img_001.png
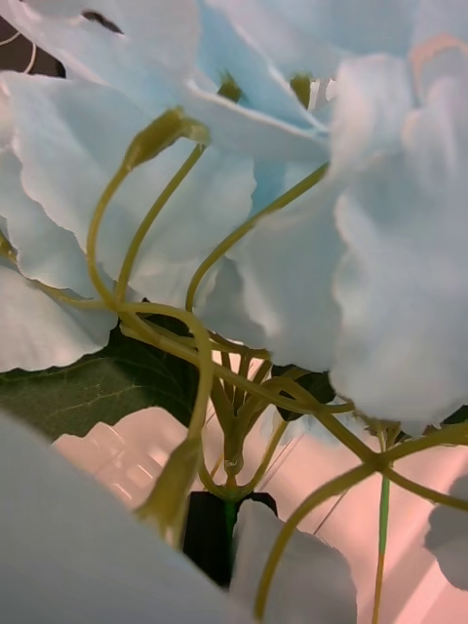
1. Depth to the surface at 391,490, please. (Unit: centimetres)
Approximately 26.8 cm.
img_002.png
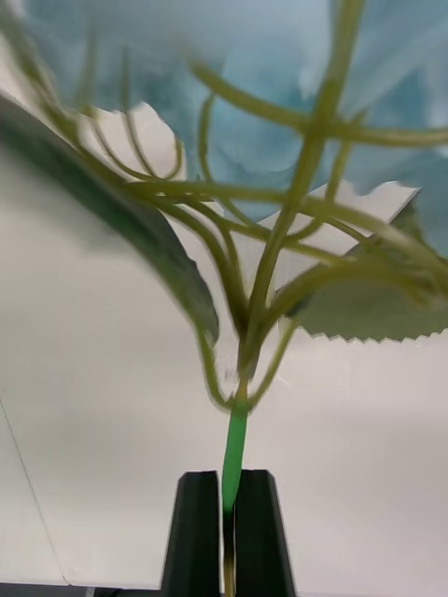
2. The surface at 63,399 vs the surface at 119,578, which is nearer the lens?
The surface at 63,399.
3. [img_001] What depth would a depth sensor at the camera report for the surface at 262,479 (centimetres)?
Approximately 27.2 cm.
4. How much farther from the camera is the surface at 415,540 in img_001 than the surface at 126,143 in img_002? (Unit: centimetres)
6.6 cm.
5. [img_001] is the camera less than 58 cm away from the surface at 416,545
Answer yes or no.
Yes.
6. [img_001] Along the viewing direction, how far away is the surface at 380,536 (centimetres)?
Approximately 26.4 cm.
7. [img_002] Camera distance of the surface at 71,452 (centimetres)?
Approximately 26.3 cm.
